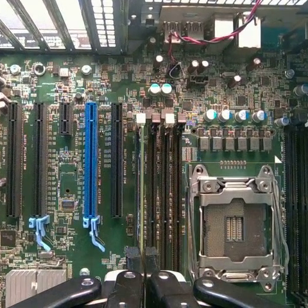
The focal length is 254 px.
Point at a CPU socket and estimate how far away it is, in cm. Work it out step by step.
Location: (235, 225)
Opposite edges: (188, 227), (275, 228)
Span in pixels = sqrt((275 - 188)^2 + (228 - 227)^2) = 87 px
Real span: about 7.2 cm
Distance from the camera = focal length * real span / span in pixels = 254 * 7.2 / 87 = 21.0 cm
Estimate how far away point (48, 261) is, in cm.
20.2
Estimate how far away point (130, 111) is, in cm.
20.8
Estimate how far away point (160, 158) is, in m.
0.21
